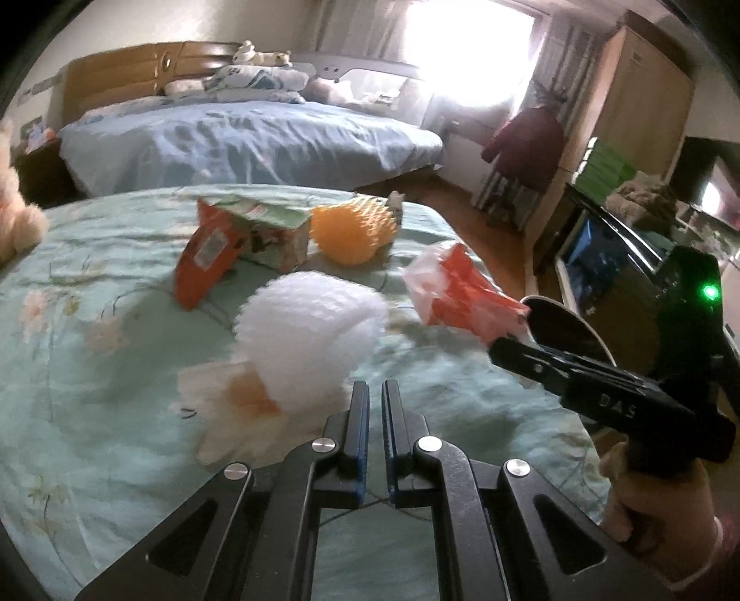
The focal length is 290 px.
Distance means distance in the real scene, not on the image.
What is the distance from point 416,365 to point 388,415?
100 mm

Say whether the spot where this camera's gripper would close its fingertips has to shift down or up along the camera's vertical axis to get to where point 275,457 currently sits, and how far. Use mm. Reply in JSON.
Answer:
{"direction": "down", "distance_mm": 33}

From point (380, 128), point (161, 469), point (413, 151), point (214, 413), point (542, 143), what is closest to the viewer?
point (161, 469)

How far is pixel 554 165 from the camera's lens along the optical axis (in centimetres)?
143.7

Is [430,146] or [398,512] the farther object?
[430,146]

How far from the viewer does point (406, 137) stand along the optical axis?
3.340 feet

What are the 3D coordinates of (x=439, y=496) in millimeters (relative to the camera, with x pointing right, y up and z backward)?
(16, -46, -65)

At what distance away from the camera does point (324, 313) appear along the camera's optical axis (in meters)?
0.128

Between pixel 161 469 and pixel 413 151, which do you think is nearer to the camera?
pixel 161 469

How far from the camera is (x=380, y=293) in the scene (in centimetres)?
23.8

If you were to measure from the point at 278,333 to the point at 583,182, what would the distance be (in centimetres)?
155.5

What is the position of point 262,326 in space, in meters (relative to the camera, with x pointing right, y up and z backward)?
(-0.053, -0.003, -0.130)

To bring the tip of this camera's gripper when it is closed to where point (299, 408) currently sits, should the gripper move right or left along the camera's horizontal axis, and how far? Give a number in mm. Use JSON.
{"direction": "left", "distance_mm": 39}

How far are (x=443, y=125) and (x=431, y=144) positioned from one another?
74.7 centimetres

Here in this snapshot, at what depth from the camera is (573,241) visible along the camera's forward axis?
3.152ft

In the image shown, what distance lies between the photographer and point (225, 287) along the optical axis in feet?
0.651

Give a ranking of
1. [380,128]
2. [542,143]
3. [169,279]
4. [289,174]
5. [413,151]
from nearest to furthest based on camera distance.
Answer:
[169,279]
[289,174]
[380,128]
[413,151]
[542,143]

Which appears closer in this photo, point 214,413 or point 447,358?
point 214,413

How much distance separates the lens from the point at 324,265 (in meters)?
0.244

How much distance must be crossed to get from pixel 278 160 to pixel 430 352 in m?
0.479

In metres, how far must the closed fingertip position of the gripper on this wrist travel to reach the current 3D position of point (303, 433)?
0.046

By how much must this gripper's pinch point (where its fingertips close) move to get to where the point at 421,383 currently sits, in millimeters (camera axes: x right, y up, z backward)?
(30, -6, -56)

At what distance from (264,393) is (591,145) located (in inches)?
65.39

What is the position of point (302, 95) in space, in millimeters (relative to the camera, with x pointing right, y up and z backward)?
(-473, 1444, -1423)

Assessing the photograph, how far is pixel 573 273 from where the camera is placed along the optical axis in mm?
858

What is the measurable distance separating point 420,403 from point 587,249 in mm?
991

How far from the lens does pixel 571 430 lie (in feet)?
0.606
